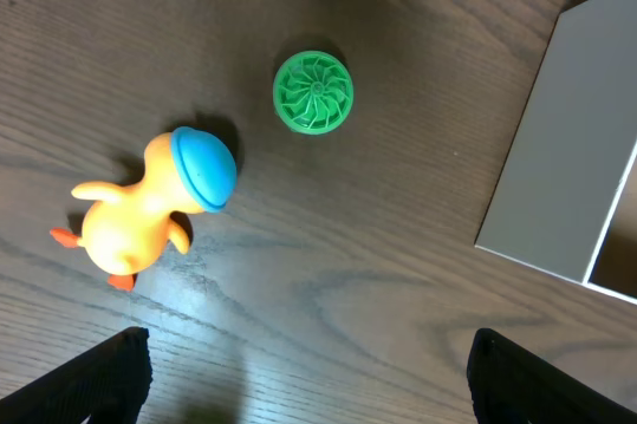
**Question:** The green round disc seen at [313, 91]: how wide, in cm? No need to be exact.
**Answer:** Roughly 5 centimetres.

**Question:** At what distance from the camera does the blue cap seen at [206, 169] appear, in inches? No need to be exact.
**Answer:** Roughly 9 inches.

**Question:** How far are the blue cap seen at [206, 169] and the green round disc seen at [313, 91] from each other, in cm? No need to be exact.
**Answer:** Roughly 8 centimetres.

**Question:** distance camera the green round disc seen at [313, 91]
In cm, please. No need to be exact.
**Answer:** Roughly 24 centimetres.

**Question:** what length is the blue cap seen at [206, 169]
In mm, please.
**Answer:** Roughly 50 millimetres.

